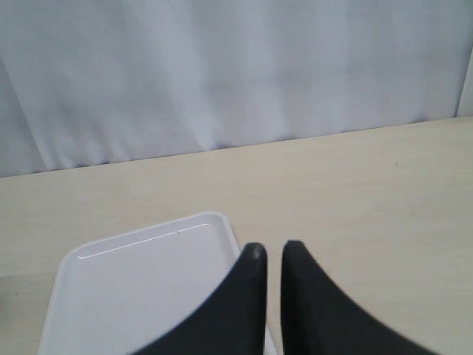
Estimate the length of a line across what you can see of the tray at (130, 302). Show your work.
True size ~ 24.5 cm
Edge pixels: (37, 351), (223, 215)
Size in the image = sqrt((223 - 37)**2 + (351 - 215)**2) = 230 px
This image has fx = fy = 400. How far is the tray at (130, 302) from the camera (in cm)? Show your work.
Distance = focal length * true size / size in the image = 400 * 24.5 / 230 = 42.6 cm
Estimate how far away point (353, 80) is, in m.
0.673
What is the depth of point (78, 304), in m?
0.428
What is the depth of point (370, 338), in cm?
6.6
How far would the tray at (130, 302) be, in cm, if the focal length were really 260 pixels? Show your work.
Distance = focal length * true size / size in the image = 260 * 24.5 / 230 = 27.7 cm
